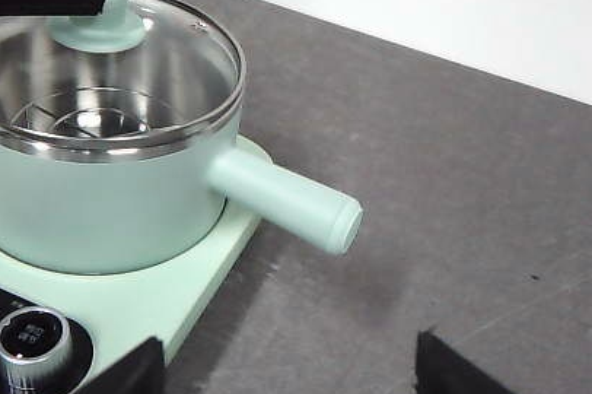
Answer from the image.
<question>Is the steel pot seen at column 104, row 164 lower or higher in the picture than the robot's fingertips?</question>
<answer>higher</answer>
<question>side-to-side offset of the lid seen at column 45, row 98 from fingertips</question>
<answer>left by 14.7 cm</answer>
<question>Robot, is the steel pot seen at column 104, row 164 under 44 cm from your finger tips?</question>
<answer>yes</answer>
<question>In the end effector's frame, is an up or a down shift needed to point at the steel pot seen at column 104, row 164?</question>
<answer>down</answer>
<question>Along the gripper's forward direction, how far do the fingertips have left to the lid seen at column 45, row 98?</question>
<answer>29.0 cm</answer>
